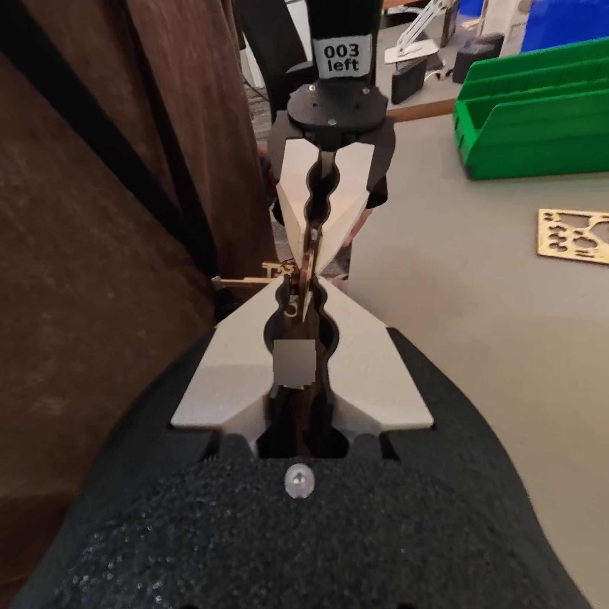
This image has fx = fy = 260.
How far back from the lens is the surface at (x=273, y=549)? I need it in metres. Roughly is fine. 0.04m
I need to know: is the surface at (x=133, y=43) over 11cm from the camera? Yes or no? yes
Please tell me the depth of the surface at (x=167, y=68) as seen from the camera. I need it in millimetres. 141mm
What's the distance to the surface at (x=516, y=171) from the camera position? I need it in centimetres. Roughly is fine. 38cm
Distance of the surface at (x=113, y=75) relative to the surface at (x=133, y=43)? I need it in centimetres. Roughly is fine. 2cm
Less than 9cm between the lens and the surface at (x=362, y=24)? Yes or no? no
